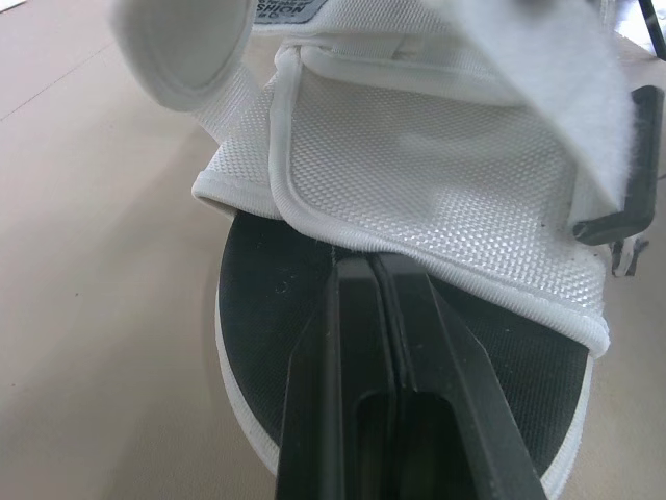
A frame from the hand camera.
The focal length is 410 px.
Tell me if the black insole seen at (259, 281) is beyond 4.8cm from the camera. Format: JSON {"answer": true}
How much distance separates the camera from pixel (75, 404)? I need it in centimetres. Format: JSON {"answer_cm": 10.4}
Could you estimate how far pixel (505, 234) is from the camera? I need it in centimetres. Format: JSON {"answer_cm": 9.2}
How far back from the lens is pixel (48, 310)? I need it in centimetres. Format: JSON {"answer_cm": 12.9}
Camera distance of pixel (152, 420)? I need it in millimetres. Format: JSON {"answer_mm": 98}
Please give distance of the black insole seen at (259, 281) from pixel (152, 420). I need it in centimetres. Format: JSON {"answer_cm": 4.2}
